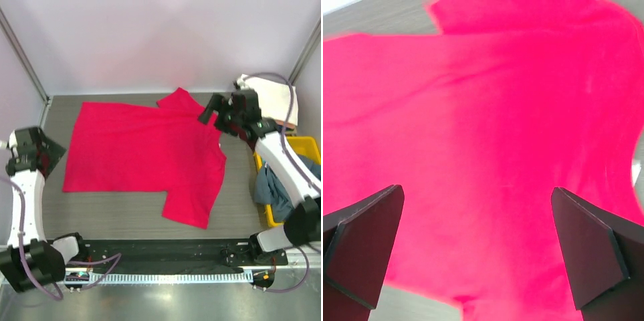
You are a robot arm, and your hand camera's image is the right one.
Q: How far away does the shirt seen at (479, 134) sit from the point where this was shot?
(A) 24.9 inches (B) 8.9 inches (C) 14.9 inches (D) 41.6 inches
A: C
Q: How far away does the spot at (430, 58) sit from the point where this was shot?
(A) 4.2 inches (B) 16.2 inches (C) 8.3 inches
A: B
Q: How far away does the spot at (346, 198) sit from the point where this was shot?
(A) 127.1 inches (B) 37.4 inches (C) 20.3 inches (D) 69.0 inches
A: C
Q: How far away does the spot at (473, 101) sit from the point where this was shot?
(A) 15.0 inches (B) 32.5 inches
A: A
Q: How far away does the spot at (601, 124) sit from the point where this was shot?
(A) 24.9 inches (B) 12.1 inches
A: B
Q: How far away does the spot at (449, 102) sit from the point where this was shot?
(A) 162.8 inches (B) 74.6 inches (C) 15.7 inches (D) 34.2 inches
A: C
